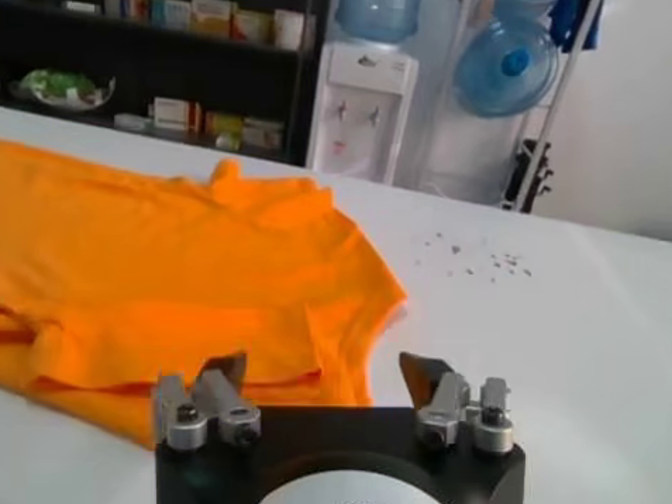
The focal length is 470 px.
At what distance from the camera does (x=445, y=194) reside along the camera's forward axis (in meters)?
1.904

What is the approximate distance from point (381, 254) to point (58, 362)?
0.941ft

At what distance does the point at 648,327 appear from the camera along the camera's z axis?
1.369 feet

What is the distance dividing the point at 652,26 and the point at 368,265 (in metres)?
1.735

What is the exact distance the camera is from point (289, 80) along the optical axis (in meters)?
1.777

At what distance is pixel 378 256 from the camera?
421 mm

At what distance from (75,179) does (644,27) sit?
72.58 inches

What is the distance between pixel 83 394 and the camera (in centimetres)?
24.0

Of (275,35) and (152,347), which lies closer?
(152,347)

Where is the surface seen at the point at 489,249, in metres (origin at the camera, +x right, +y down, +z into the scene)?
(0.159, -0.002, 0.498)

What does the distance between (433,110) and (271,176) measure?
124.7cm

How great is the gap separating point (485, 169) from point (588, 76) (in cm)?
45.1

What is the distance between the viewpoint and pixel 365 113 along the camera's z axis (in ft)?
4.878

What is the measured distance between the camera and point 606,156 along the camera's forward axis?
1.808 metres

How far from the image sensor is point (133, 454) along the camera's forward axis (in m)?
0.219

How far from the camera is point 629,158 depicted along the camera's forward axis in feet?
5.901

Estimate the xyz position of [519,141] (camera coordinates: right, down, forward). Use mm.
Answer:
(670, -407, 1770)

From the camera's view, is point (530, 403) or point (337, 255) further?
point (337, 255)

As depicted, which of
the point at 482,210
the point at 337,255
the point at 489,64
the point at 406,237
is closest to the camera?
the point at 337,255

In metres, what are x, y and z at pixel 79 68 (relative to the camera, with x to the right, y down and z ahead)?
(-1.069, -0.766, 1.870)

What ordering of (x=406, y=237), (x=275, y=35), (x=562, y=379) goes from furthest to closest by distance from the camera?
(x=275, y=35), (x=406, y=237), (x=562, y=379)

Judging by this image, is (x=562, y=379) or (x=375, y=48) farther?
(x=375, y=48)

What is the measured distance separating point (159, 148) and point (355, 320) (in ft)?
1.312
